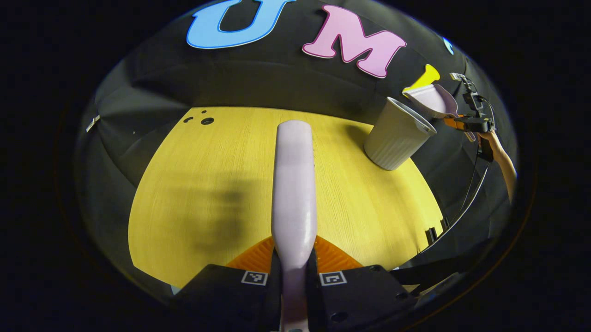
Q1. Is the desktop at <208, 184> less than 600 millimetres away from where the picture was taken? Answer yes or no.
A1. yes

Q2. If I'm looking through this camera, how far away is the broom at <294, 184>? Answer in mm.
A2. 119 millimetres

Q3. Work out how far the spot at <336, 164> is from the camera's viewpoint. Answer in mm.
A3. 470 millimetres

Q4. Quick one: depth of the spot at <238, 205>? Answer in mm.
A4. 309 millimetres

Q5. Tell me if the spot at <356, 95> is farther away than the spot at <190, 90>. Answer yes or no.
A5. yes

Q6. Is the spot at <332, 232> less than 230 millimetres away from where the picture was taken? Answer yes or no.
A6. no

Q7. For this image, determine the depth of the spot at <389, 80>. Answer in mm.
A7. 452 millimetres

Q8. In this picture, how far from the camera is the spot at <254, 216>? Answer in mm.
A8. 300 millimetres

